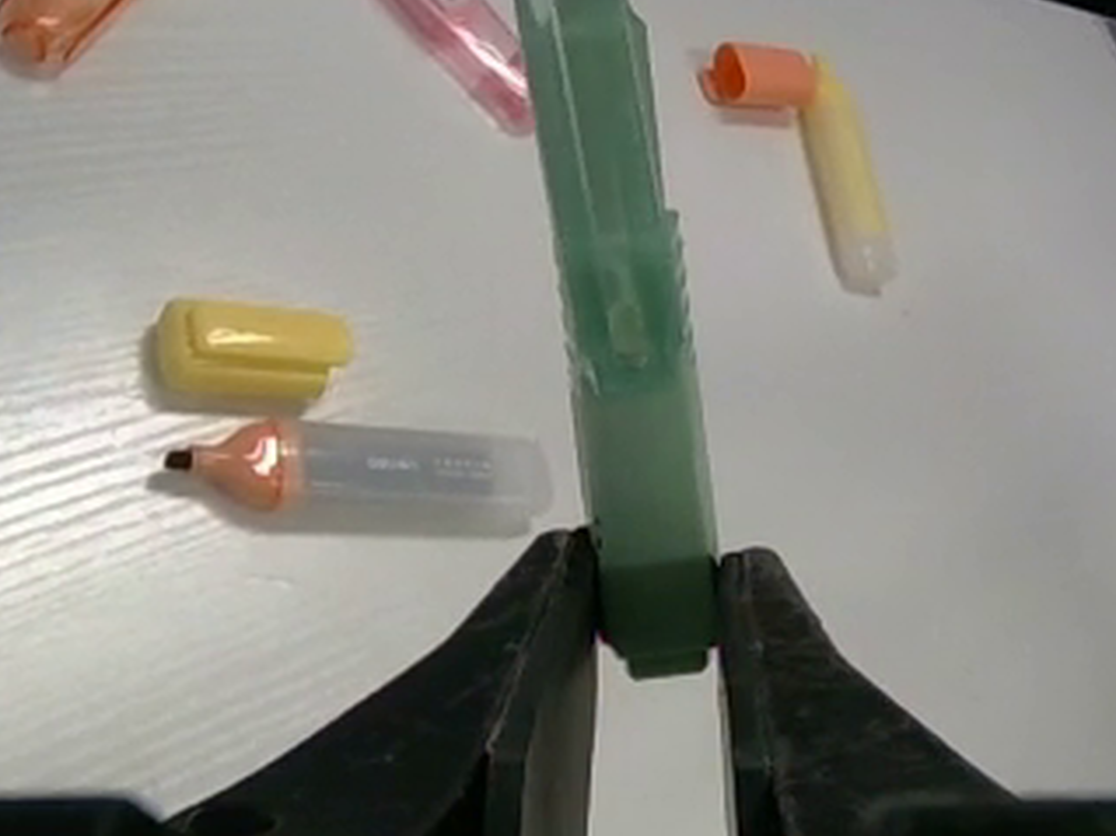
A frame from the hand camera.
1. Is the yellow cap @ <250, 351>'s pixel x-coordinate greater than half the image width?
no
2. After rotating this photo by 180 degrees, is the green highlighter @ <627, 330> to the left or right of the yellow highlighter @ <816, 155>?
right
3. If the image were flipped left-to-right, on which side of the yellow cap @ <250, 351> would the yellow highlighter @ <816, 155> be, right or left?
left
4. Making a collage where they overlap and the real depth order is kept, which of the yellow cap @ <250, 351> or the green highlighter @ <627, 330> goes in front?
the green highlighter
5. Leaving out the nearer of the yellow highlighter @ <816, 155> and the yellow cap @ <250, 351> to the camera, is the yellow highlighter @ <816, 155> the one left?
yes
